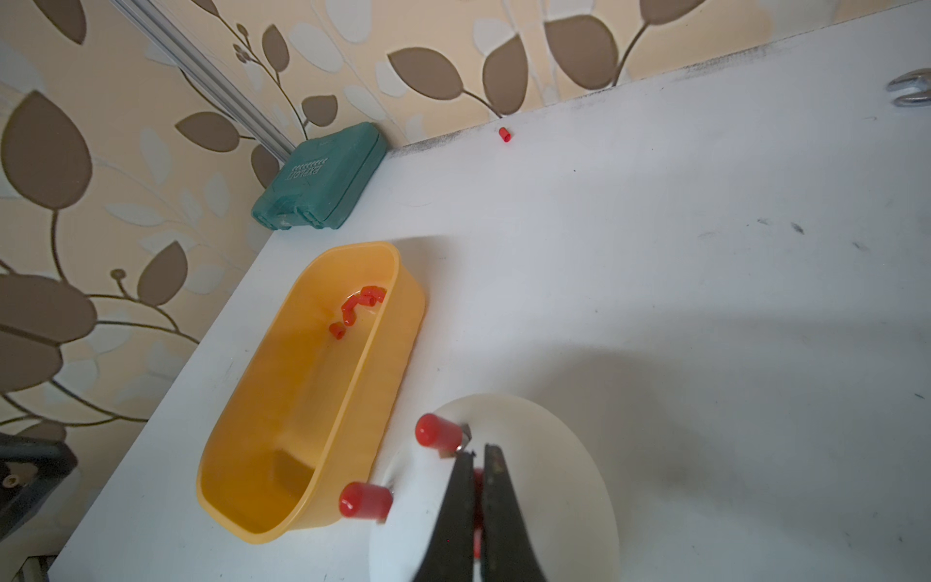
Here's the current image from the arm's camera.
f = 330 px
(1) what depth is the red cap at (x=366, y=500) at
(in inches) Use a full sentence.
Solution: The z-distance from the camera to the red cap at (x=366, y=500) is 5.0 in.
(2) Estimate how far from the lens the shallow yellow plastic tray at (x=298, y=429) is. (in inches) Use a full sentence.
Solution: The z-distance from the camera to the shallow yellow plastic tray at (x=298, y=429) is 13.9 in.
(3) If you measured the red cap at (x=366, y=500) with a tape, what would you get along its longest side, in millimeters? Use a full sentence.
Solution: The span of the red cap at (x=366, y=500) along its longest direction is 22 mm.
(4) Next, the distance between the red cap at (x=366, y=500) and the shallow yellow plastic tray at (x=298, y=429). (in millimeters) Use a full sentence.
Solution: The vector from the red cap at (x=366, y=500) to the shallow yellow plastic tray at (x=298, y=429) has a length of 279 mm.
